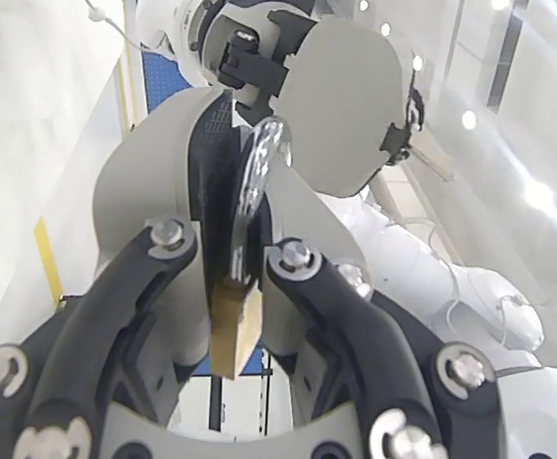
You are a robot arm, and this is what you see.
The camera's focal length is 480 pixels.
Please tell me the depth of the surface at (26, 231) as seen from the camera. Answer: Approx. 36.6 cm
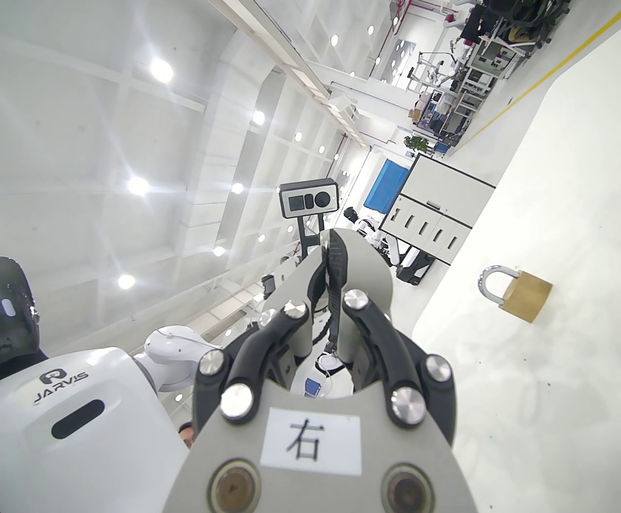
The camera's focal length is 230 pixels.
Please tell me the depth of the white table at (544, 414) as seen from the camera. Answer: Approx. 16.7 cm
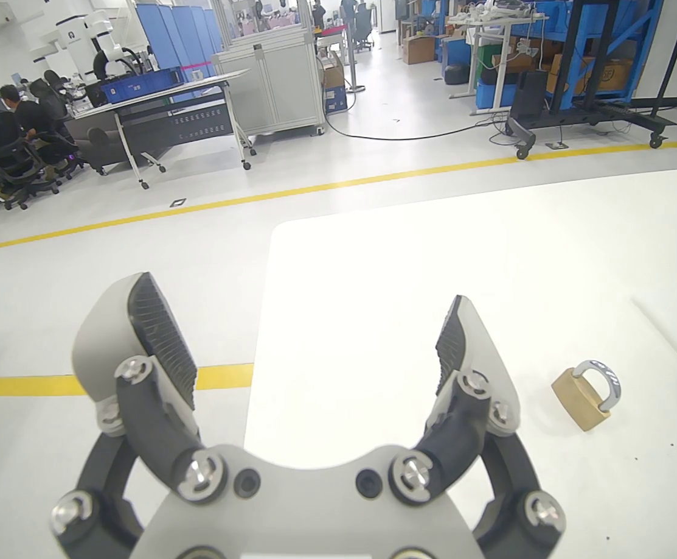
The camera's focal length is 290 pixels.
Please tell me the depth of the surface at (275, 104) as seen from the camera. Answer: Approx. 289.3 cm
